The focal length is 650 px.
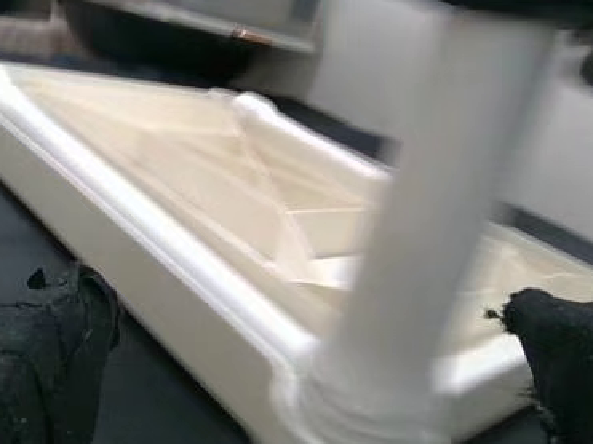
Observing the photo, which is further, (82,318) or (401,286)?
(401,286)

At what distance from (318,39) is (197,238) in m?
0.79

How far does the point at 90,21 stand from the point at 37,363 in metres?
0.91

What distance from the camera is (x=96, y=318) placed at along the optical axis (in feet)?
0.31

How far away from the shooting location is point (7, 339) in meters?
0.07

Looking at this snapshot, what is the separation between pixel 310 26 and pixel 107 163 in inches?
28.24

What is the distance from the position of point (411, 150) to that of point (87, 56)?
87.5cm

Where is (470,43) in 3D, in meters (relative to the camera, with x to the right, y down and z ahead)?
(0.043, -0.044, 0.160)

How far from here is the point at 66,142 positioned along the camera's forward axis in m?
0.37

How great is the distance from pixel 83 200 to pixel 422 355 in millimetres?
205

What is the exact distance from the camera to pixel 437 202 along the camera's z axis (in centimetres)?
16.3

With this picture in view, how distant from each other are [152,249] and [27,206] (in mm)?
137

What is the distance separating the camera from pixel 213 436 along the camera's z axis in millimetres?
239

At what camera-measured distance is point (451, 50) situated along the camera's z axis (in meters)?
0.16

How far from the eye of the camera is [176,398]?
0.830ft

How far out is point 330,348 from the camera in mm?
200

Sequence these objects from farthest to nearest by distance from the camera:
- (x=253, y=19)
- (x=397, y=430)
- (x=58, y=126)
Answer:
(x=253, y=19), (x=58, y=126), (x=397, y=430)

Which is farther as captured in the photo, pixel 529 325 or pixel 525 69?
pixel 525 69

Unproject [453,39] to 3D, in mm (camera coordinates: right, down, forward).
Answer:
(39, -46, 164)

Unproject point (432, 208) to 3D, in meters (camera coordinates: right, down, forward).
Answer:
(0.034, -0.004, 0.164)

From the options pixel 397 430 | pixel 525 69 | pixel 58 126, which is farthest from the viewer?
pixel 58 126

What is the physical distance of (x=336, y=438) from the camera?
19.3 cm

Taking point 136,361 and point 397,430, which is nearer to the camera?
point 397,430
